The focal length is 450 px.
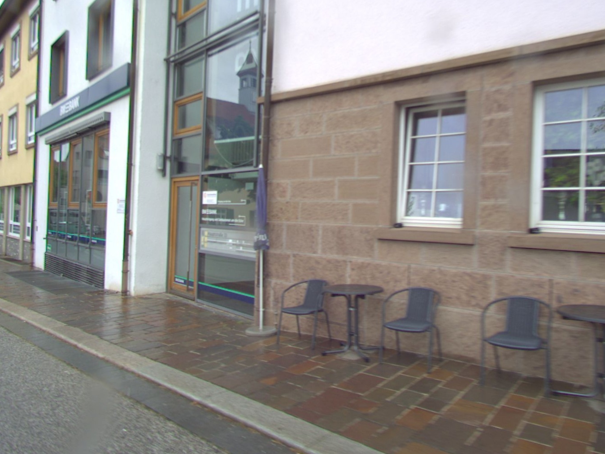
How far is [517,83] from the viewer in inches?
174

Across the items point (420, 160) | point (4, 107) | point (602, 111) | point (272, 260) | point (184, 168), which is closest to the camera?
point (602, 111)

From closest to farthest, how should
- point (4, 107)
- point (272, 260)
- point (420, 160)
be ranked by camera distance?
point (420, 160) < point (272, 260) < point (4, 107)

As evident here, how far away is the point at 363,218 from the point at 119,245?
581cm

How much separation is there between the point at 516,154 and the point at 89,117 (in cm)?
938

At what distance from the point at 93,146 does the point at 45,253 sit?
4.11 metres

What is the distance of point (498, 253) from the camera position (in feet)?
14.7

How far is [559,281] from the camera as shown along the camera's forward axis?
4.18m

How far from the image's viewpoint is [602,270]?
3.99 metres

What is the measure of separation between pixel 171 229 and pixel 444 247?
577 centimetres

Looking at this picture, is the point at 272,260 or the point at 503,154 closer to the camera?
the point at 503,154

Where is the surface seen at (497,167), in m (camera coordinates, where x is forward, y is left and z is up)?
(4.55, -1.98, 0.59)

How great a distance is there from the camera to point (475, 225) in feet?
15.3

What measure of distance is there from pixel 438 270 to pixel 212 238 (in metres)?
4.15

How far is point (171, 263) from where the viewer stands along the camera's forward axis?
890 cm

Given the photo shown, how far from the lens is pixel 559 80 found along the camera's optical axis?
4365 millimetres

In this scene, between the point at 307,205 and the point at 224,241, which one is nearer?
the point at 307,205

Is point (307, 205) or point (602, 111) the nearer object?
point (602, 111)

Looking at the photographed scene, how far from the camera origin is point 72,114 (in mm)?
11369

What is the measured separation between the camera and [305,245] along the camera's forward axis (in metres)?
5.97

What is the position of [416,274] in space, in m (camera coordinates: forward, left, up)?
(5.00, -1.26, -0.51)

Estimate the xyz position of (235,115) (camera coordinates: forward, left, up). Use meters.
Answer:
(7.74, 1.17, 1.90)

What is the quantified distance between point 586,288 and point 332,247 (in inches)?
108
